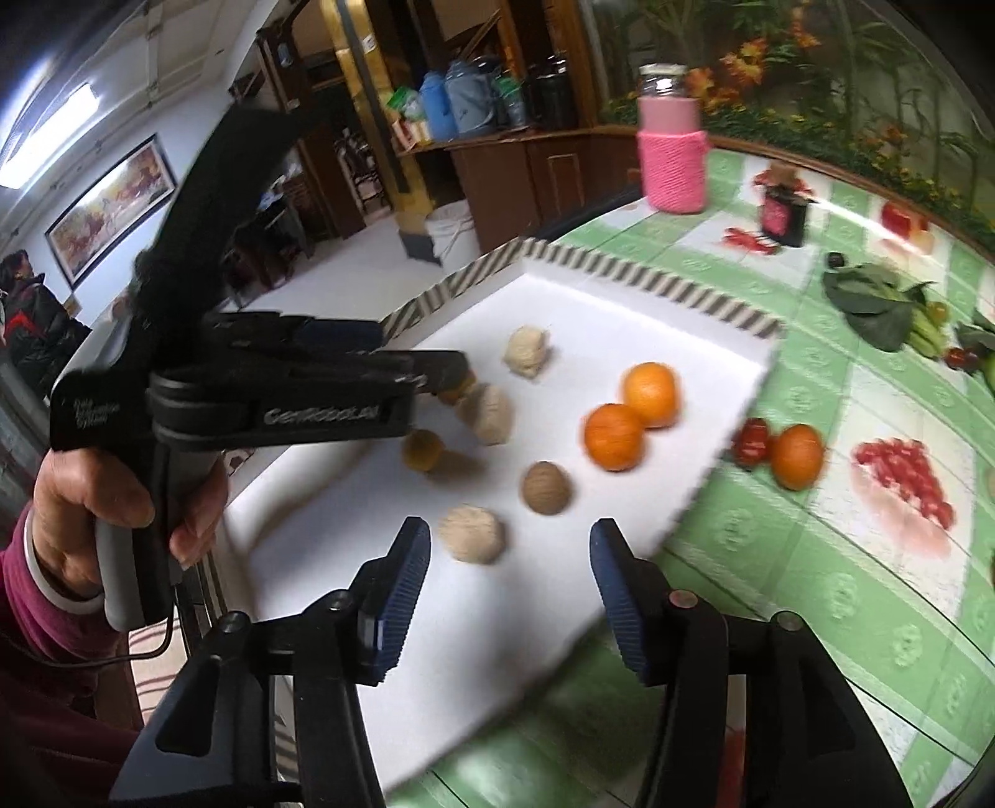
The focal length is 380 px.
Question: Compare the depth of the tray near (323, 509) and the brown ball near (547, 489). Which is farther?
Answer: tray

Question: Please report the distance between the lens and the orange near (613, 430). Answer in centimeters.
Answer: 16.5

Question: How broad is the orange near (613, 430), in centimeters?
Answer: 2.8

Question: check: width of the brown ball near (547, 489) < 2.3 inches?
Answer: Yes.

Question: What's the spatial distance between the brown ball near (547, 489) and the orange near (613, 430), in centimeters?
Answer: 3.9

